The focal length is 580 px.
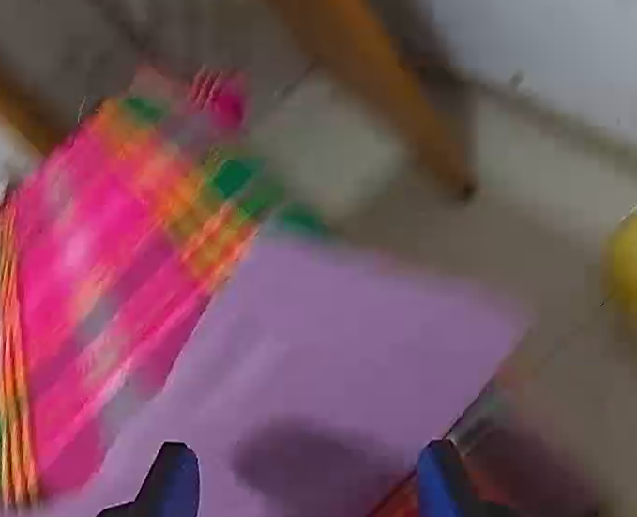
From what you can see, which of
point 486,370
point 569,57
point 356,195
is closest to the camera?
point 486,370

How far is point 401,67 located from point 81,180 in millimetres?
712

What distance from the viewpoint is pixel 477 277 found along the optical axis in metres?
1.059

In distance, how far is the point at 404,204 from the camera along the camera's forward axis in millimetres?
1303

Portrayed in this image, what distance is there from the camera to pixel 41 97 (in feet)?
5.541

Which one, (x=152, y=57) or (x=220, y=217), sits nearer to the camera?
(x=220, y=217)

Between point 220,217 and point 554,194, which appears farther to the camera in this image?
point 554,194

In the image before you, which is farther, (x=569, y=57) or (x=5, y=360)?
(x=569, y=57)

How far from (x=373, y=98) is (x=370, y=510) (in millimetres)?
1268

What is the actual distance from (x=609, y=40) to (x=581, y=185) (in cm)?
33.3

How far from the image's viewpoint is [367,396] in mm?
163

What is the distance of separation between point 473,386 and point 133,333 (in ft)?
0.574

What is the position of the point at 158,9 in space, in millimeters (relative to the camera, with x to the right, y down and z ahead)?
(-521, -828, 1727)

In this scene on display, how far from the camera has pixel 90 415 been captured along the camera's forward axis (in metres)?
0.244

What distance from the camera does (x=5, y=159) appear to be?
4.925 feet

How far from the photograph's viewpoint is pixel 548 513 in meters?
0.116

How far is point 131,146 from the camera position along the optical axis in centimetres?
44.2

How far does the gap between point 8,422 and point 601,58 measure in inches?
37.11

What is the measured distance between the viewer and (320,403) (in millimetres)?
170

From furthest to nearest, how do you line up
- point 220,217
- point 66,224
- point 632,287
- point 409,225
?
point 409,225
point 632,287
point 66,224
point 220,217

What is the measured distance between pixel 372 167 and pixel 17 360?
121.5cm

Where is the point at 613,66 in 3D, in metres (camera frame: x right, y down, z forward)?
(0.479, -0.322, 0.818)

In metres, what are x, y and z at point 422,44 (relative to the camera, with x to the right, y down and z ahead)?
(0.285, -0.591, 1.494)
